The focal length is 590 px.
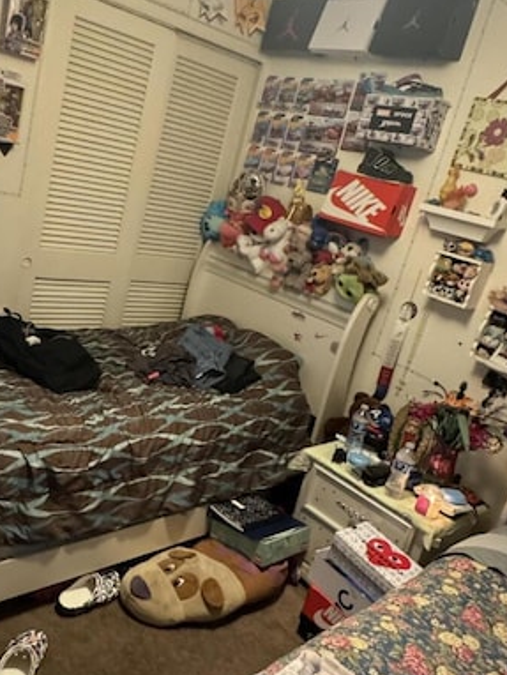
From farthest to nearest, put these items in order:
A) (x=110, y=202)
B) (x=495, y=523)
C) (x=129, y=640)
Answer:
(x=110, y=202) → (x=495, y=523) → (x=129, y=640)

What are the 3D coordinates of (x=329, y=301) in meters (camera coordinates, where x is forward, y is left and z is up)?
(2.88, -0.33, 0.17)

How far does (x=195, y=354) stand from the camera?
275cm

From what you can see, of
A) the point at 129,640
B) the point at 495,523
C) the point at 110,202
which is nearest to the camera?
the point at 129,640

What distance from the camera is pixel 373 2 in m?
2.71

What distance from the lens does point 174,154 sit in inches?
120

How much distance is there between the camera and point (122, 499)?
81.2 inches

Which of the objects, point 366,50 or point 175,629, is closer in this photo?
point 175,629

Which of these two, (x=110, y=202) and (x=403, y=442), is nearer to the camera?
(x=403, y=442)

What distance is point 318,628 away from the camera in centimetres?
220

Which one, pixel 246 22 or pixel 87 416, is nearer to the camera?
pixel 87 416

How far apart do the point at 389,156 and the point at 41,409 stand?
6.10ft

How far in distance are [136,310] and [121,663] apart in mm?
1849

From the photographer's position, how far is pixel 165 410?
7.47 feet

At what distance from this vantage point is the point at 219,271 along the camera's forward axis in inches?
131

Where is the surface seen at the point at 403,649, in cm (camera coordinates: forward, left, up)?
(134, -31, -69)

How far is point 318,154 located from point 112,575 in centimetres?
217

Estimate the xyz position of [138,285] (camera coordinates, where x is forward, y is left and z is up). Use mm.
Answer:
(3196, 660, 285)

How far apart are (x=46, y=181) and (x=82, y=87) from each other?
44 cm

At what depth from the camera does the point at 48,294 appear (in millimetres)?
2815

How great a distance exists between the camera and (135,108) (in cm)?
279

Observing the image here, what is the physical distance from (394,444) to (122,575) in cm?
121

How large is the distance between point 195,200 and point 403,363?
1.41m
